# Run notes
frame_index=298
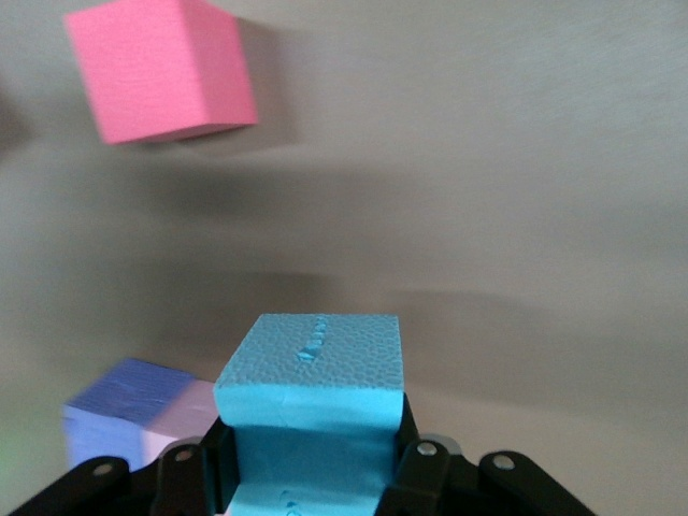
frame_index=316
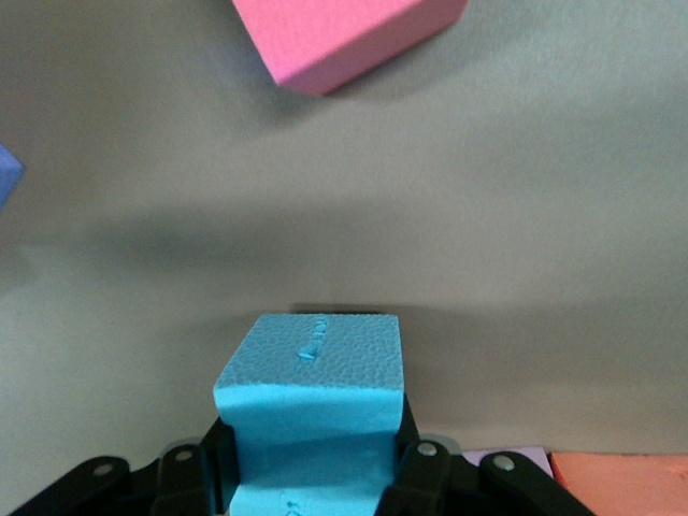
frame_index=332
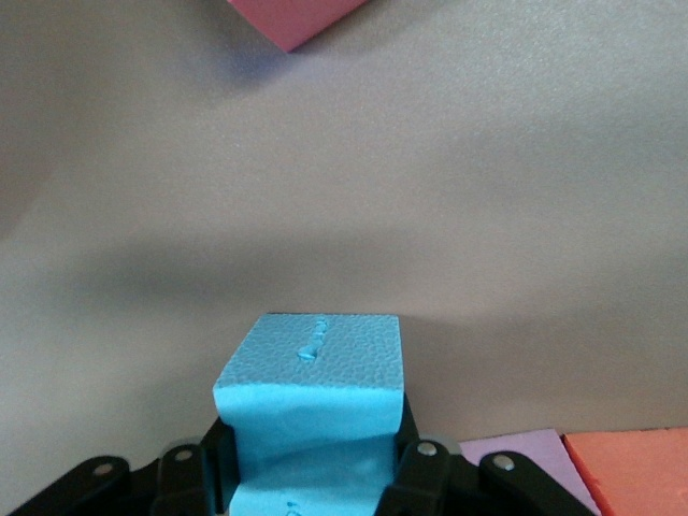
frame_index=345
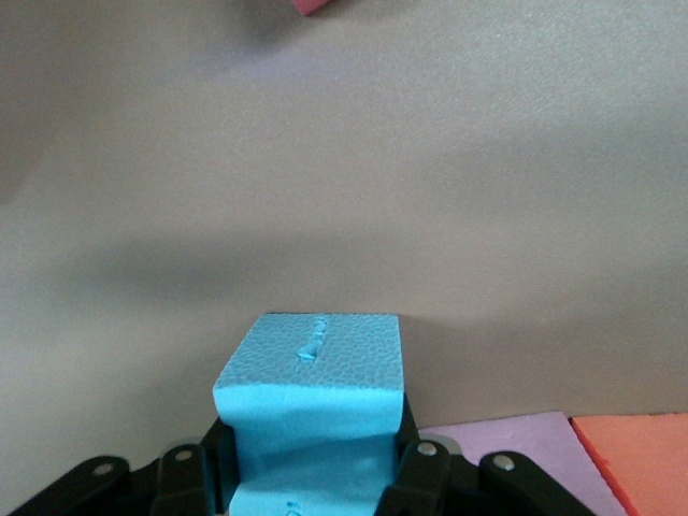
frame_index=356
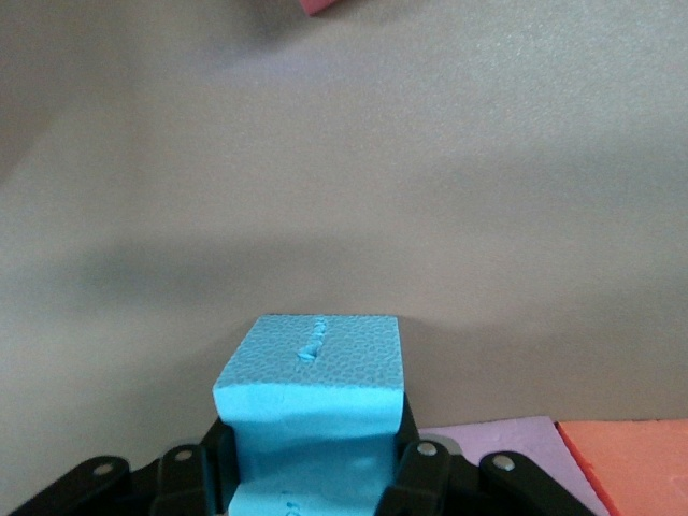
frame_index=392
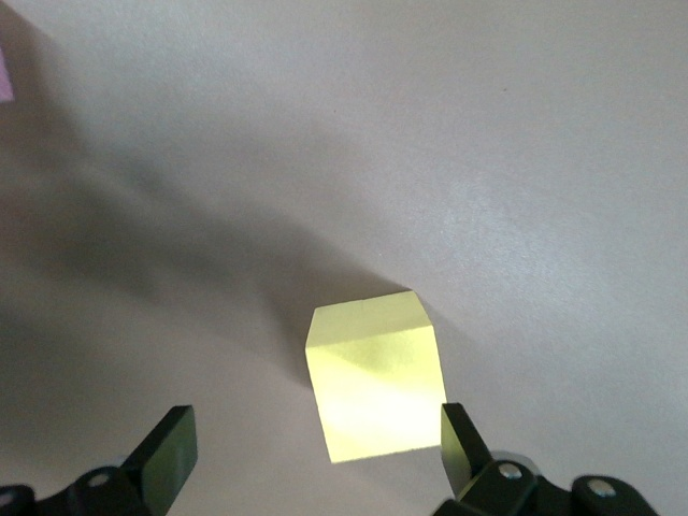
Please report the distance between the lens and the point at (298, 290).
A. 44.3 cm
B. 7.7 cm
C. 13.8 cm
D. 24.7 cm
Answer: D.
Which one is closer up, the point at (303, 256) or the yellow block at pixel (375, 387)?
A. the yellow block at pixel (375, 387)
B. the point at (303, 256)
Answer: A.
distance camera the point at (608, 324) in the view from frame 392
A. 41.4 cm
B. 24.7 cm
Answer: B.
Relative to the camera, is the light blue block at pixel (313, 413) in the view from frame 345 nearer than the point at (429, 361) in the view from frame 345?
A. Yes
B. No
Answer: A.
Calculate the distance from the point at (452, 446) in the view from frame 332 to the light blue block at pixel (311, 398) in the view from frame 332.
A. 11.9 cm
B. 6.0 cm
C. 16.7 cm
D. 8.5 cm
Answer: D.
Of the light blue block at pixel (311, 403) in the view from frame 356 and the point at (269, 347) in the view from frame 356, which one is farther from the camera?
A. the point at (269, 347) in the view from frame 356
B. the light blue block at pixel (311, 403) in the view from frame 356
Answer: A.
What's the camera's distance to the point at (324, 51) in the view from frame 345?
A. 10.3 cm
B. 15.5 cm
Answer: B.
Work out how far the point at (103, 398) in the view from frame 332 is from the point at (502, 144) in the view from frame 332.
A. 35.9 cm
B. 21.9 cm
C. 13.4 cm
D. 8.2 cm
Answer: B.
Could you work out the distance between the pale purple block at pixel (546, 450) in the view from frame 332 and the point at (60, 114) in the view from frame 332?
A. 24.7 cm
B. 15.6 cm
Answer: A.
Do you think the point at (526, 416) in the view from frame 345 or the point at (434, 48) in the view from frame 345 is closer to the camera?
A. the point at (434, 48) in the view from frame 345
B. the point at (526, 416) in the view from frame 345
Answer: A.
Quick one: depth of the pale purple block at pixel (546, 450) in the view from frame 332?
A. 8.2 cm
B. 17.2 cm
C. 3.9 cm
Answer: B.
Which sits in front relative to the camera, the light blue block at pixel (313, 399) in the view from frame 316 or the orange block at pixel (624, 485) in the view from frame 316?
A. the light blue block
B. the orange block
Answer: A.
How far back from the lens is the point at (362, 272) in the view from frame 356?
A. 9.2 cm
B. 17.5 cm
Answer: B.
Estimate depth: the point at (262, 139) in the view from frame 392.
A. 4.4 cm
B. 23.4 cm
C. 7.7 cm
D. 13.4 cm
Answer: B.
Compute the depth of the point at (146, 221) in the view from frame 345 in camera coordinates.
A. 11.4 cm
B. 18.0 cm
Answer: B.
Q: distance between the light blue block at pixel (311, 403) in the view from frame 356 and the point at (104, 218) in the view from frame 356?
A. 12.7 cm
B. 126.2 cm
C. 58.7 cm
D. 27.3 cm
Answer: A.
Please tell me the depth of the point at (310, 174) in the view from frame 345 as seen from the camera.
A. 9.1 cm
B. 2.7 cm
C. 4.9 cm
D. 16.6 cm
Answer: D.
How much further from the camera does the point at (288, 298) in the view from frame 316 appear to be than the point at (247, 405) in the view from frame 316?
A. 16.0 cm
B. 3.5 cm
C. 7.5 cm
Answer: C.
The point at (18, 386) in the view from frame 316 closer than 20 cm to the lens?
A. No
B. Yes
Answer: A.
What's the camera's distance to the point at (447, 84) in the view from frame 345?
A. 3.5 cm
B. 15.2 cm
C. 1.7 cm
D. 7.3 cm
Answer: B.
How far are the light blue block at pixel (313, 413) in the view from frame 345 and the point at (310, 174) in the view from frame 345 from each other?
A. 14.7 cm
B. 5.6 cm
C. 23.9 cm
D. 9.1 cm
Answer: D.
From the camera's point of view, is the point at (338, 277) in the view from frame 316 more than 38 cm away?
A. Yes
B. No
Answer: B.
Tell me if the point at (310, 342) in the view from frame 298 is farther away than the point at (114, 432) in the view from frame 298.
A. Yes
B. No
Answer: B.
